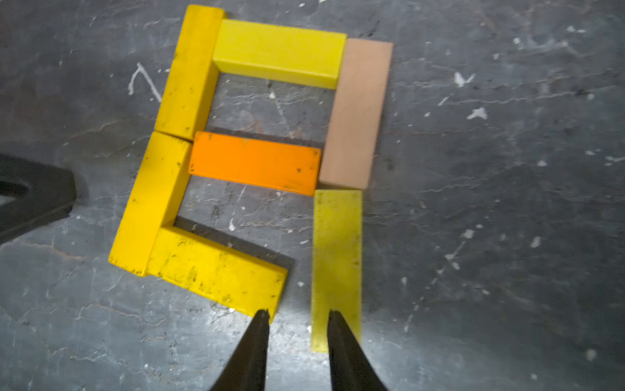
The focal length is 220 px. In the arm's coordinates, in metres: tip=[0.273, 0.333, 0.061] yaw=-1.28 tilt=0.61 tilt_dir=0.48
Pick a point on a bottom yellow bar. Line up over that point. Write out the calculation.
Bottom yellow bar: pixel (216, 270)
Going straight down, the gripper lands at: (310, 295)
Gap right in the image ≈ -0.060 m
Gap up in the image ≈ 0.011 m
Image right, in the arm's axes = (cos(yaw), sin(yaw)) = (cos(-1.28), sin(-1.28)) = (0.287, -0.958)
Image up, in the arm's axes = (-sin(yaw), cos(yaw)) = (0.958, 0.287)
Move = gap right × image right + gap up × image up = -0.060 × (0.287, -0.958) + 0.011 × (0.958, 0.287) = (-0.007, 0.061) m
Target = tip + move = (0.273, 0.333) + (-0.007, 0.061) = (0.266, 0.394) m
Length of the move = √((-0.007)² + 0.061²) = 0.061 m
Lined up to begin with (within 0.02 m)? 0.061 ≥ 0.02, so no
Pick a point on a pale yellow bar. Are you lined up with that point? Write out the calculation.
Pale yellow bar: pixel (336, 264)
Going straight down, the gripper lands at: (310, 295)
Gap right in the image ≈ 0.016 m
Gap up in the image ≈ 0.017 m
Image right, in the arm's axes = (cos(yaw), sin(yaw)) = (cos(-1.28), sin(-1.28)) = (0.287, -0.958)
Image up, in the arm's axes = (-sin(yaw), cos(yaw)) = (0.958, 0.287)
Move = gap right × image right + gap up × image up = 0.016 × (0.287, -0.958) + 0.017 × (0.958, 0.287) = (0.021, -0.010) m
Target = tip + move = (0.273, 0.333) + (0.021, -0.010) = (0.294, 0.323) m
Length of the move = √(0.021² + (-0.010)²) = 0.023 m
Lined up (within 0.02 m)? 0.023 ≥ 0.02, so no
